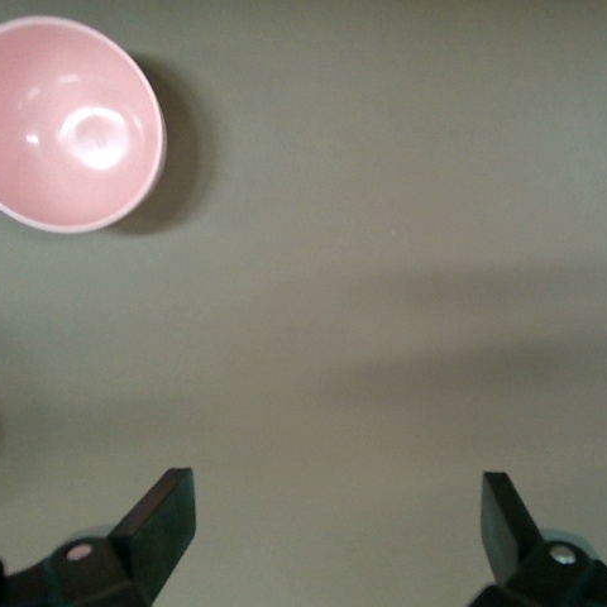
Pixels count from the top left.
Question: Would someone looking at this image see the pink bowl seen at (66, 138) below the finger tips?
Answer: nope

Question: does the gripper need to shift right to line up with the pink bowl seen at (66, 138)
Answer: nope

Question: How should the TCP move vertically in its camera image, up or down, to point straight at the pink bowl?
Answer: up

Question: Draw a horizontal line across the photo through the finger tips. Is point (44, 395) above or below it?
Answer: above

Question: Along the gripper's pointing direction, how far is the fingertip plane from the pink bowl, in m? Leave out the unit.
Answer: 0.223

